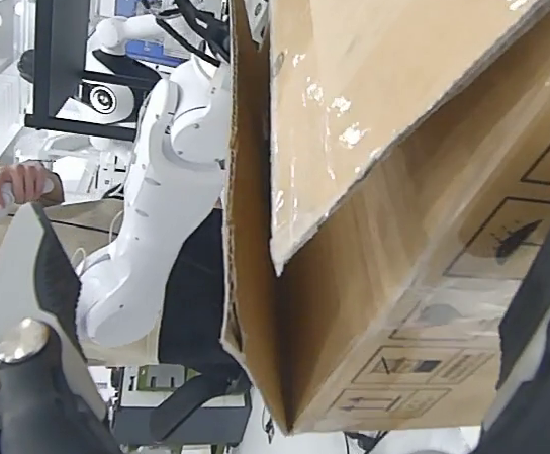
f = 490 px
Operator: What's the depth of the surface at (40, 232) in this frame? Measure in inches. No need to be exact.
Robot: 4 in
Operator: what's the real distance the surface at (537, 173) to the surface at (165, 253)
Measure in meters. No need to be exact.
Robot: 0.54 m
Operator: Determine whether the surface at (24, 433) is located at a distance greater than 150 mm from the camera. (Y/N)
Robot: N
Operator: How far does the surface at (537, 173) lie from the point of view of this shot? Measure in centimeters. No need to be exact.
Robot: 10 cm
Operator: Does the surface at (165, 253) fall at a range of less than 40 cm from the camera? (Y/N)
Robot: N
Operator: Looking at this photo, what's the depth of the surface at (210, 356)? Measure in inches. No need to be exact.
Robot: 38 in
